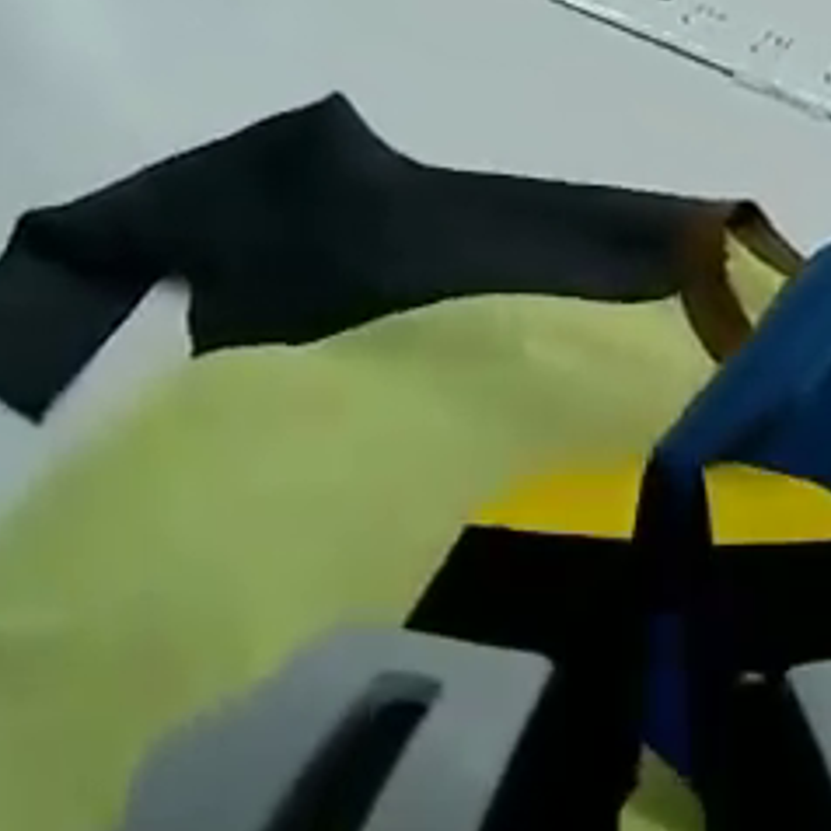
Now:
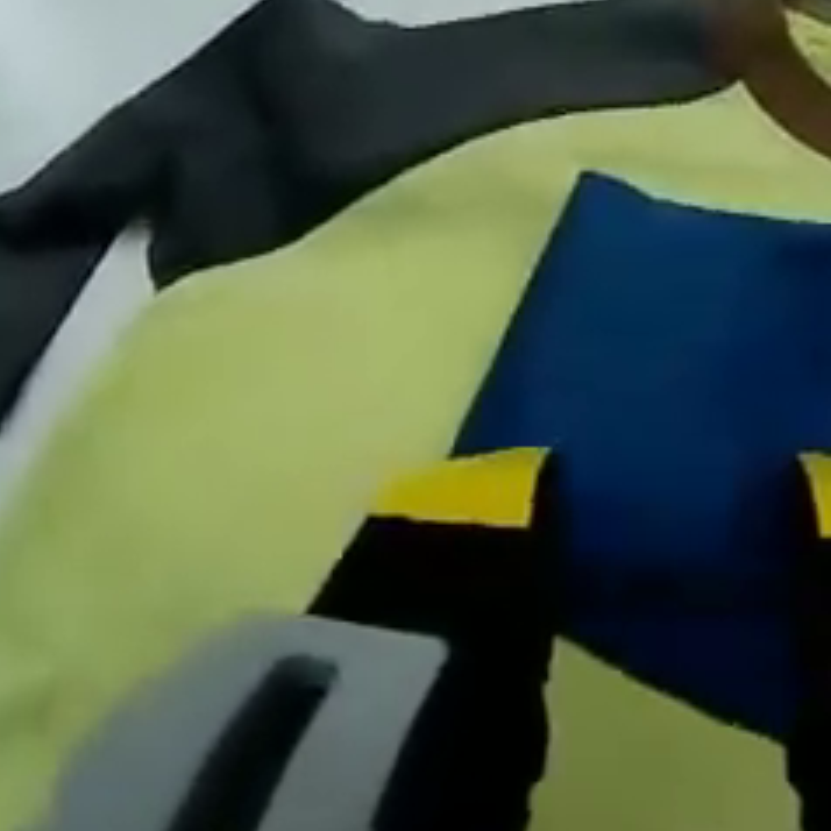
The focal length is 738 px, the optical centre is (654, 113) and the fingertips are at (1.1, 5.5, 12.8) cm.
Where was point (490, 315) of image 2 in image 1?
[461, 446]
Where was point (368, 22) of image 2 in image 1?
[391, 152]
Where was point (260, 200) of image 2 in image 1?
[285, 293]
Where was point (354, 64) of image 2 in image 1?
[376, 192]
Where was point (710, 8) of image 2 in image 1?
[670, 222]
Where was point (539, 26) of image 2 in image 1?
[532, 199]
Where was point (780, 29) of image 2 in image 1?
[719, 260]
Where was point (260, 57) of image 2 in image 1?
[296, 164]
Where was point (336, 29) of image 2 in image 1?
[364, 154]
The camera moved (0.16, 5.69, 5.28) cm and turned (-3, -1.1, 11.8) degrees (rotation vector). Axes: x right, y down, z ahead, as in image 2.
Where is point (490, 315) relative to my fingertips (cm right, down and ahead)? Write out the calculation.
In image 1: (461, 446)
Lens distortion: too large to triangulate
Estimated depth ≈ 16.3 cm
Right of the camera ≈ -3.8 cm
Down from the camera ≈ 4.7 cm
Offset = (right, down, depth) − fingertips = (-3.8, 4.7, 16.3) − (1.1, 5.5, 12.8) = (-4.9, -0.8, 3.5) cm
Is that point where the fingertips would close? no
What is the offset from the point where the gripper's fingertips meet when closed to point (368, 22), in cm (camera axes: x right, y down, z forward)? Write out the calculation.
In image 1: (391, 152)
Lens distortion: too large to triangulate
Estimated depth ≈ 24.8 cm
Right of the camera ≈ -10.2 cm
Down from the camera ≈ -3.3 cm
Offset = (right, down, depth) − fingertips = (-10.2, -3.3, 24.8) − (1.1, 5.5, 12.8) = (-11.3, -8.8, 12.0) cm
Is that point where the fingertips would close? no
